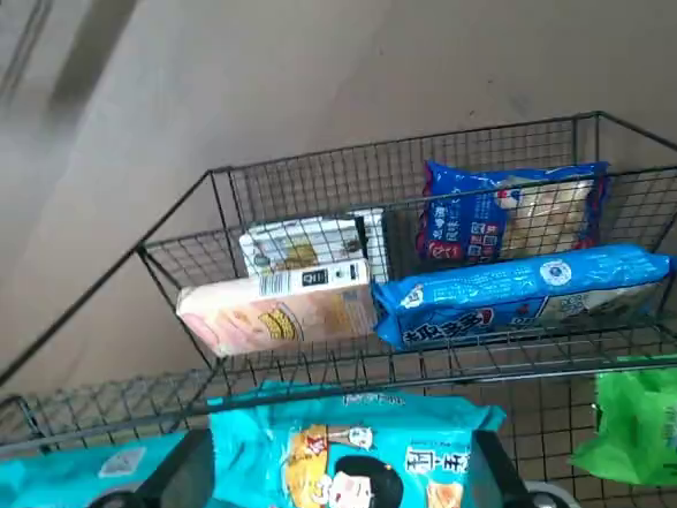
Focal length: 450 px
the green bag at [662, 432] left/right of gripper - right
the pink-white pack at [276, 317] L-R distance from jaws - left by 2.7 in
end effector approach offset of the pink-white pack at [276, 317] - 8.3 in
